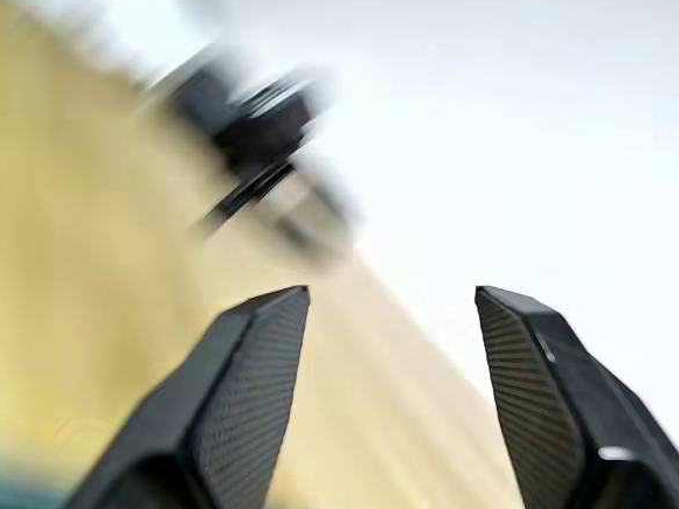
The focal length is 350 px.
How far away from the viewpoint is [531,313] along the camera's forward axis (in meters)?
0.07

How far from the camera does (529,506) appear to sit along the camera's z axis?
0.07m

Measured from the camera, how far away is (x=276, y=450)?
8.0 centimetres

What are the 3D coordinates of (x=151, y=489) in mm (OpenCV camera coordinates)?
(-27, 33, 51)

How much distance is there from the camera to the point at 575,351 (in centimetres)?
6.1

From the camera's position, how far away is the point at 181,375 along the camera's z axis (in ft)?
0.20

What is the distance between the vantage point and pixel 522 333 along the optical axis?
0.07m

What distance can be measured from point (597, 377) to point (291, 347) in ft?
0.22

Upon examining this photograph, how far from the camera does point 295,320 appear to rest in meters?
0.10

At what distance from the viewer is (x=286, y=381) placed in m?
0.09

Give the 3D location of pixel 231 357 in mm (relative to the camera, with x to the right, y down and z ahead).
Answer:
(-19, 18, 64)

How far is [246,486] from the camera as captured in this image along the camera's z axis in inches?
2.59

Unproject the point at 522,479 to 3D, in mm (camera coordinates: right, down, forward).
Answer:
(37, 45, 68)
